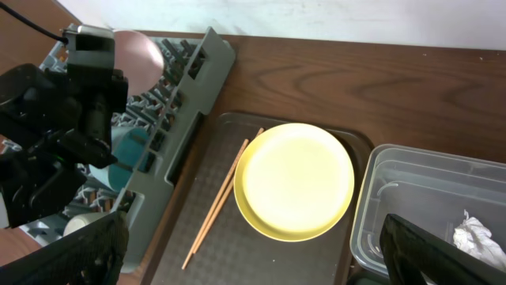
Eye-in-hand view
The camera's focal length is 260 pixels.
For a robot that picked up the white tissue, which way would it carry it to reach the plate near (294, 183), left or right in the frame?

Left

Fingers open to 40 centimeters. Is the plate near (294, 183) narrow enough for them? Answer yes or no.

Yes

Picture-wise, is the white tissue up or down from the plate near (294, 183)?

Down

